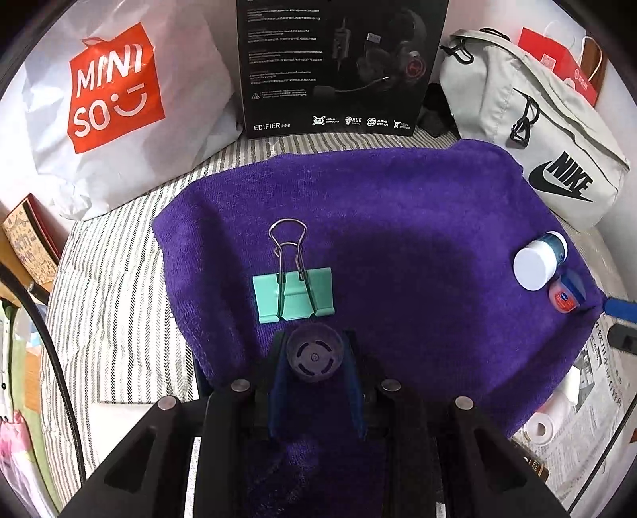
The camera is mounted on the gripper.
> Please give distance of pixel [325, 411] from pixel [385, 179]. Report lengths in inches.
7 in
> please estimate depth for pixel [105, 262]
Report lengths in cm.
15 cm
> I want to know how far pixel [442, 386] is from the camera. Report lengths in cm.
12 cm
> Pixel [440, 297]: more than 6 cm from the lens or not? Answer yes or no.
yes
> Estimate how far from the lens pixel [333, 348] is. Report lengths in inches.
5 in
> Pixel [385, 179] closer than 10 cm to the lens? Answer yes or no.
no
